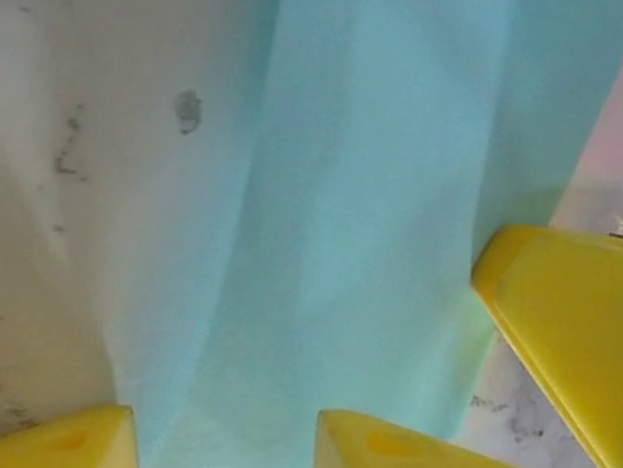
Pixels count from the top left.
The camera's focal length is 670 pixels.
Between the point at column 193, row 402 and the point at column 58, row 458, which is nearer the lens? -> That's the point at column 58, row 458.
How far is the point at column 366, row 443 from where the picture was taken in millimeters? -> The camera is 80 mm from the point at column 366, row 443.
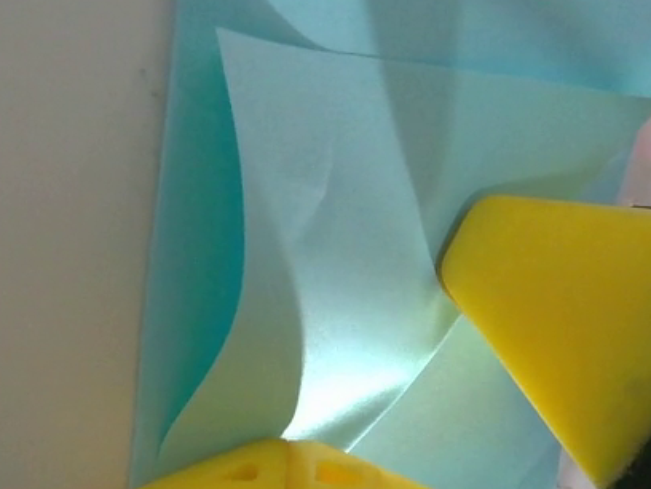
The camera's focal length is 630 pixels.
How far is the point at column 134, row 211 from where the picture was taken in millimeters? -> The camera is 66 mm from the point at column 134, row 211.
